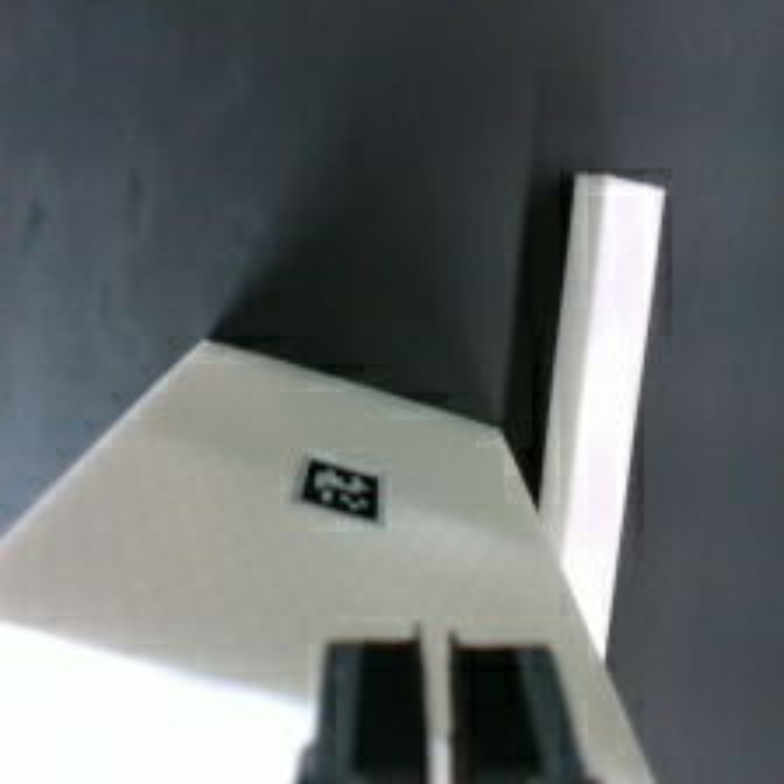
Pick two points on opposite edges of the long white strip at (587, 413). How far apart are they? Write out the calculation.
Physical size ≈ 3.2 cm
Edges: (551, 409), (635, 419)
Size in pixels = sqrt((635 - 551)^2 + (419 - 409)^2) = 85 px
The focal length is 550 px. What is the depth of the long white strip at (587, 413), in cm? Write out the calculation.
Distance = focal length * physical size / size in pixels = 550 * 3.2 / 85 = 20.7 cm
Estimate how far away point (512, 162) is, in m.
0.213
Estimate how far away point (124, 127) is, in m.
0.208
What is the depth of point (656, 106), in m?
0.212
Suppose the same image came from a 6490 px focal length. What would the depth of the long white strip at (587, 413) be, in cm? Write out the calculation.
Distance = focal length * physical size / size in pixels = 6490 * 3.2 / 85 = 244.3 cm
